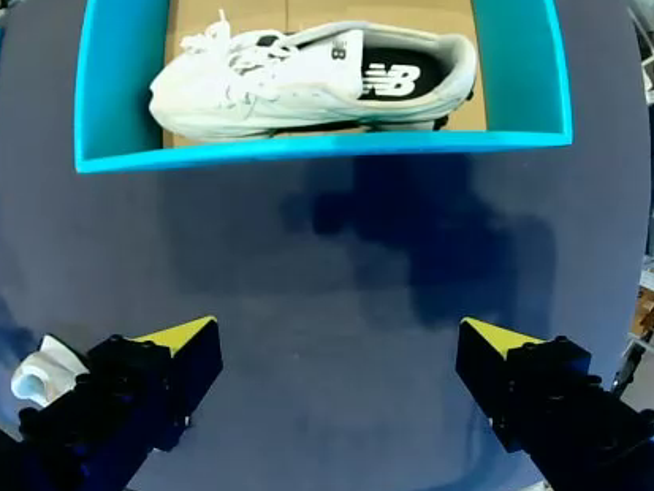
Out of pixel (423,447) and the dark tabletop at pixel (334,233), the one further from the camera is pixel (423,447).
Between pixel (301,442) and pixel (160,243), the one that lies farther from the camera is pixel (301,442).
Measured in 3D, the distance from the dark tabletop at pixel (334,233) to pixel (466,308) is 7.0 inches.
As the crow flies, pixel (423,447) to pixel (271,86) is 19.6 inches.
